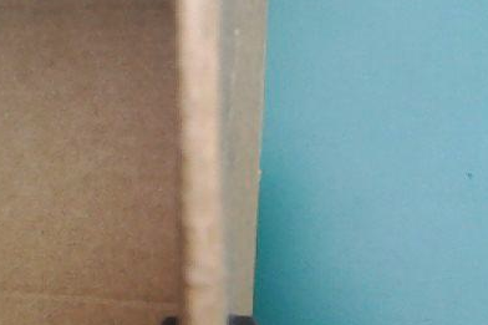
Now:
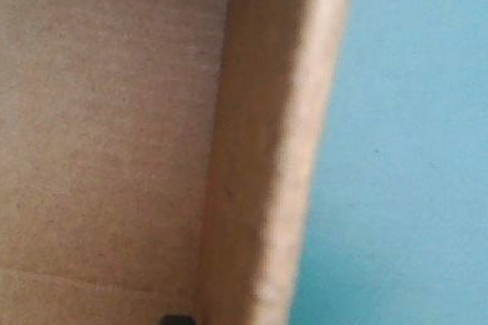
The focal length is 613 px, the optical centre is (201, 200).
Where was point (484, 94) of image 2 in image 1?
[351, 221]
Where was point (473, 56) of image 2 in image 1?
[344, 198]
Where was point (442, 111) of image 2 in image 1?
[325, 231]
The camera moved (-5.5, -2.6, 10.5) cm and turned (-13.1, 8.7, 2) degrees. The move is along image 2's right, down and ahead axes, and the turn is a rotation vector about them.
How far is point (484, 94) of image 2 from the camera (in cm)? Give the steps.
Match in image 1: (351, 221)
Lens distortion: small
Corrected for the turn = (351, 221) rotated by (13.1, -8.7, -2) degrees = (255, 77)
Parallax in x = 255 - 484 = -229 px
Pixels from centre = 255 - 201 = 54 px
Depth = (focal length * move right - pixels from centre * move ahead) / parallax = (613 * (-5.5) - 54 * 10.5) / (-229) = (-3371.5 - 567) / (-229) = -3938.5 / (-229) = 17.2 cm
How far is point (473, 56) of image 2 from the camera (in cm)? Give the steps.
Match in image 1: (344, 198)
Lens distortion: small
Corrected for the turn = (344, 198) rotated by (13.1, -8.7, -2) degrees = (248, 53)
Parallax in x = 248 - 473 = -225 px
Pixels from centre = 248 - 201 = 47 px
Depth = (focal length * move right - pixels from centre * move ahead) / parallax = (613 * (-5.5) - 47 * 10.5) / (-225) = (-3371.5 - 493.5) / (-225) = -3865 / (-225) = 17.2 cm
